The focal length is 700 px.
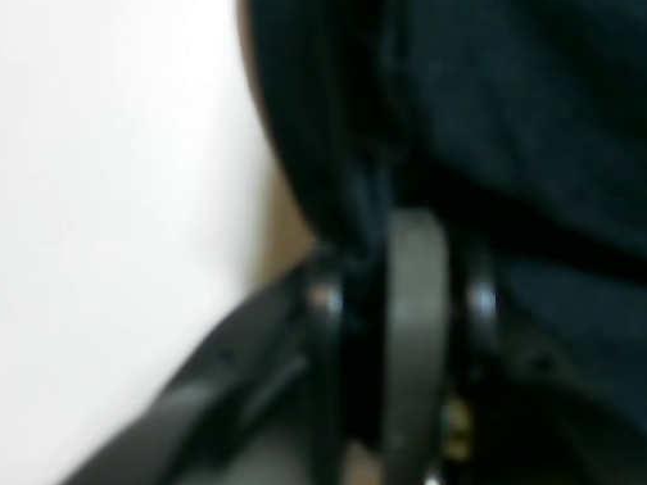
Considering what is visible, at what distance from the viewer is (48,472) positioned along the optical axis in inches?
4.64

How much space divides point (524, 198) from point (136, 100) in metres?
0.069

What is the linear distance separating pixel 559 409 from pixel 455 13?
3.08 inches

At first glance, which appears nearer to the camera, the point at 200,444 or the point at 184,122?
the point at 200,444

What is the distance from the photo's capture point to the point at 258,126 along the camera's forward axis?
0.124 meters

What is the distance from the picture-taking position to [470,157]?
0.124m

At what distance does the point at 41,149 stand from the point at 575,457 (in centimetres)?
9.6

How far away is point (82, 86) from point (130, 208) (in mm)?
21

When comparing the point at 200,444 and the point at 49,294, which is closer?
the point at 200,444

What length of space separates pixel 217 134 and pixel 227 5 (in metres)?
0.022

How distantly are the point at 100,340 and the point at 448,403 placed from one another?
5.9cm

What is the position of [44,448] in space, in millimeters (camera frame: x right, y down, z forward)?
(-46, 35, 118)

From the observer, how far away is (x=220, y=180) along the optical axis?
123 millimetres

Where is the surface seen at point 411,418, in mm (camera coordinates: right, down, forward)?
(13, 25, 98)

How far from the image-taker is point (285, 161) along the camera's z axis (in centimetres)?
12.1

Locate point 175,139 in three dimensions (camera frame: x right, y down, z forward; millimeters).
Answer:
(-25, -17, 123)

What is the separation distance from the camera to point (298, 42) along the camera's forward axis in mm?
120

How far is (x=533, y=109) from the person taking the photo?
0.419ft

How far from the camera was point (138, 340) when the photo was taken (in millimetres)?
120

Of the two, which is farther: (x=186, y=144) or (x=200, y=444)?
(x=186, y=144)

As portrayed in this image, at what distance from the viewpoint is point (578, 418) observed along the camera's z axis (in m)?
0.074
